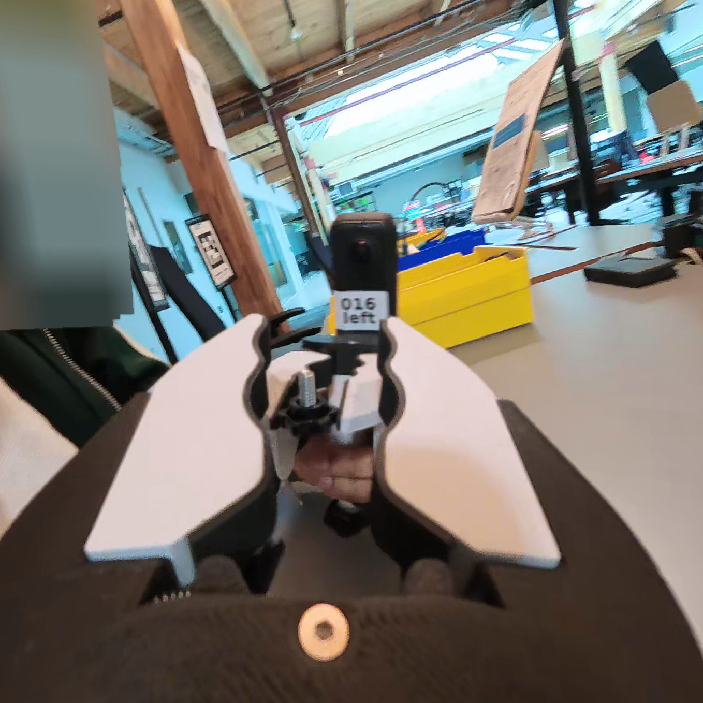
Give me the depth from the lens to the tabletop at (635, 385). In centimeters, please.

roughly 36.7 centimeters

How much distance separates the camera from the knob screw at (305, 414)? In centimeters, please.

roughly 15.5 centimeters

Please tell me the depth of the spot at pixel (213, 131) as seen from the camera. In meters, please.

roughly 1.859 meters

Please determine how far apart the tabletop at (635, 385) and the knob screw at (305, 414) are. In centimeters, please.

roughly 33.2 centimeters

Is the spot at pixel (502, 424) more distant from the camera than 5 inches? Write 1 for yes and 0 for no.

0

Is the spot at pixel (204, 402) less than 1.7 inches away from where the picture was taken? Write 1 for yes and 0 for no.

0

